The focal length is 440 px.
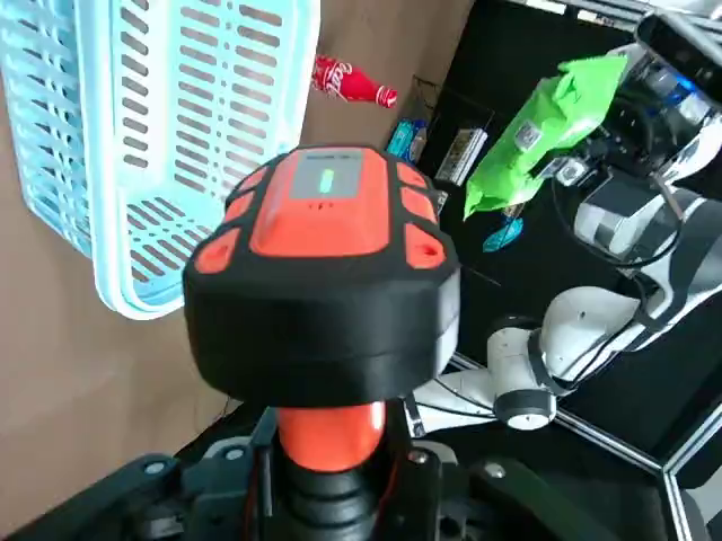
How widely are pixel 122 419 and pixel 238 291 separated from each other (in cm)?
78.5

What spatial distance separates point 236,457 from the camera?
0.107m

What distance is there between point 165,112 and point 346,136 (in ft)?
1.626

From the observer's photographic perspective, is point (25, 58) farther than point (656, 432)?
No

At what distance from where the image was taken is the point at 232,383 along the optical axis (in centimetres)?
9.5

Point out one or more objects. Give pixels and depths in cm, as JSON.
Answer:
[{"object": "scanner", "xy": [325, 265], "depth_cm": 9.3}, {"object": "green snack", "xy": [544, 126], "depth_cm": 30.8}]

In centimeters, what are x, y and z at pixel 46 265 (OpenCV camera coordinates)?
(-35.7, -1.3, 49.0)

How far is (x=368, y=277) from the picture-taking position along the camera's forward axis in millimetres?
89

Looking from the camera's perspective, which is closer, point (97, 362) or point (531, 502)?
point (531, 502)

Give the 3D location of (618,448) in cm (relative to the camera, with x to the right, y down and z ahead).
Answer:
(81.8, 54.9, 138.9)

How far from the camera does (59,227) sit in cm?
42.1

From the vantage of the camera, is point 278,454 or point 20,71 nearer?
point 278,454

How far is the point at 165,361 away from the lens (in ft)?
2.500

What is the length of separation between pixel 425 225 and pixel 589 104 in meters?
0.253

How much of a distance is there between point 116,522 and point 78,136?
1.149ft

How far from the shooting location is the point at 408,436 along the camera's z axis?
0.121 metres

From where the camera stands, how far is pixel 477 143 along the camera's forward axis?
1.146 metres

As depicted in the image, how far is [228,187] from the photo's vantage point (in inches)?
21.45
